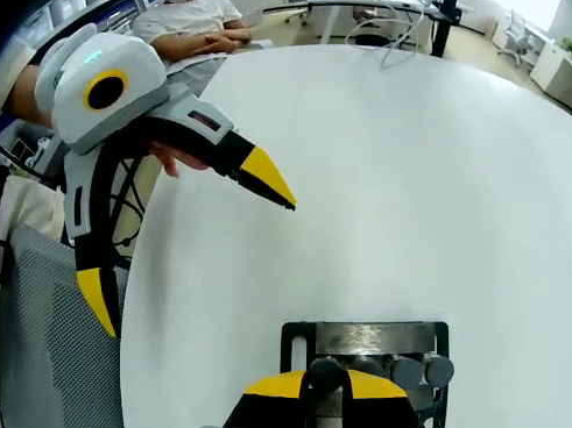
lens-to-dark rubber stopper near (329, 375) distance (meters):
0.104
additional distance the point at (140, 330) beyond the vise near (365, 337) (meters):
0.067
measured distance the vise near (365, 337) to the dark rubber stopper near (329, 375) (meters):
0.040
farther from lens, the point at (479, 214) or the point at (474, 406):
point at (479, 214)
farther one between the point at (357, 100) and the point at (283, 290):
point at (357, 100)
